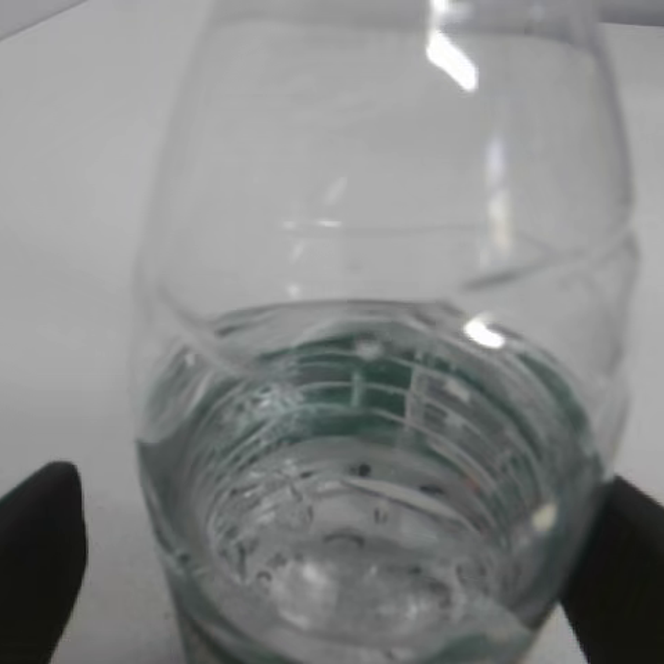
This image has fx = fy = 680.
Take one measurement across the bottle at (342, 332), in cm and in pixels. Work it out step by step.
Real size ≈ 17.6 cm
Edges: (137, 332), (625, 332)
Size in pixels = 625 − 137 = 488 px
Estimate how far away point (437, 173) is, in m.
0.34
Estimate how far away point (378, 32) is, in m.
0.46
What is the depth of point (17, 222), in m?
0.30
